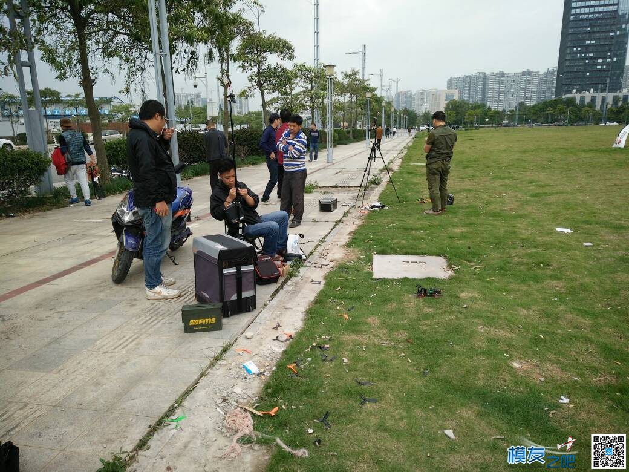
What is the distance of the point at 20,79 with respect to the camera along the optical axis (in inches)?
402

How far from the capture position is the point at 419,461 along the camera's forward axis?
7.86 ft

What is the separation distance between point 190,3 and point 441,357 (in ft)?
40.7

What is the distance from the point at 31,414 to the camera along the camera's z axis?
2.87 meters

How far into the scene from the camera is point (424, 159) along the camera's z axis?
21000 millimetres

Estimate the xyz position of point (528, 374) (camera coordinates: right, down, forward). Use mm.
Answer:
(1528, 992, 3174)

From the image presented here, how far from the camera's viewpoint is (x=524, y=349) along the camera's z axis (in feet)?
11.5

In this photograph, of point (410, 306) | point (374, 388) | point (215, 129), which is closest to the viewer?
point (374, 388)

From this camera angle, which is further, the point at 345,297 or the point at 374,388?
the point at 345,297

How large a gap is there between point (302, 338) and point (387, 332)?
739 millimetres

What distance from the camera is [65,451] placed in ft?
8.27

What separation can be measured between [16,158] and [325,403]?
9402mm

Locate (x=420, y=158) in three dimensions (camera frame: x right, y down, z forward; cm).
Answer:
(529, -389, 2223)

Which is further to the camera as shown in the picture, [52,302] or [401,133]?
[401,133]

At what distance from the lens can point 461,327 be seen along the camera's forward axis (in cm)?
387

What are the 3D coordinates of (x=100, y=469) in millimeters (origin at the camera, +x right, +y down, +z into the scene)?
(-1112, 1215, 2309)

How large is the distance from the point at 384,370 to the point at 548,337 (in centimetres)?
150

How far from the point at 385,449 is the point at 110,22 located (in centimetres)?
1310

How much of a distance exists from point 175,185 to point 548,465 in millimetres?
3801

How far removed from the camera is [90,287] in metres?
5.16

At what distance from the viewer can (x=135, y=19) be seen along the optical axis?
1193 cm

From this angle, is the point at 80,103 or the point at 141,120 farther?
the point at 80,103

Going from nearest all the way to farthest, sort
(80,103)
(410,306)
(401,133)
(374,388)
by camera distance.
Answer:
(374,388) < (410,306) < (80,103) < (401,133)
